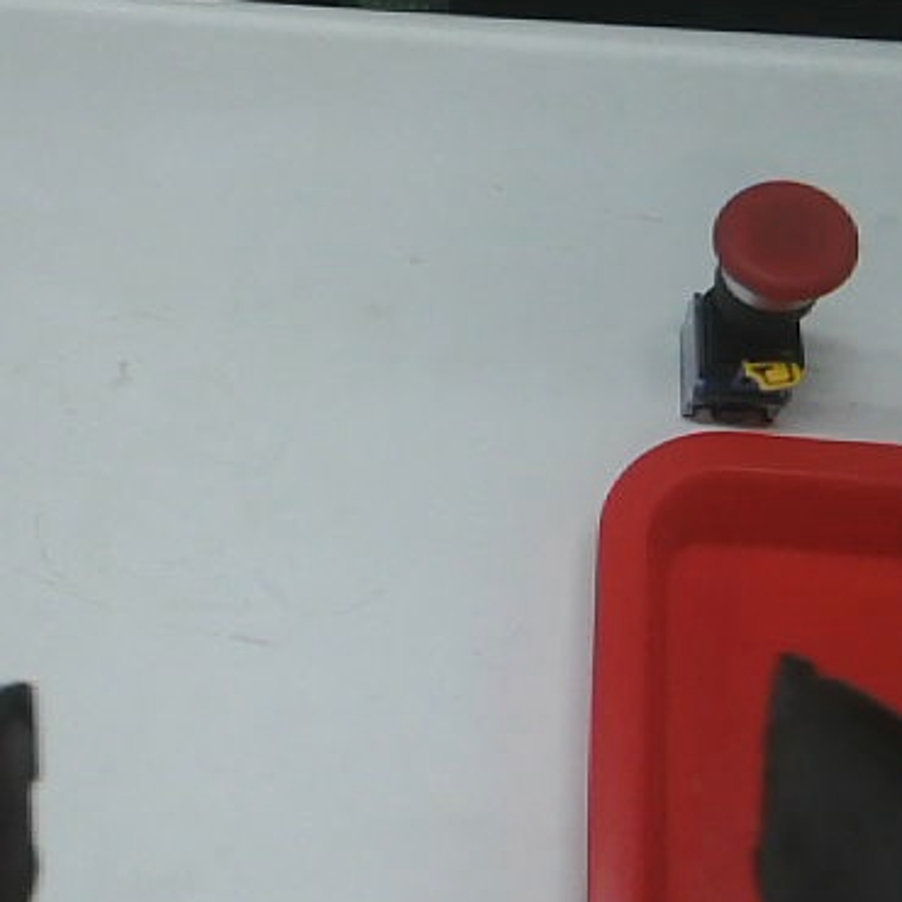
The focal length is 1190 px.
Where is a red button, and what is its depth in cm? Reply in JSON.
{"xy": [783, 235], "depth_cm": 32.9}
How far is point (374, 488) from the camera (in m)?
0.383
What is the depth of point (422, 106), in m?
0.454
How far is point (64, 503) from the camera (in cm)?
38.2
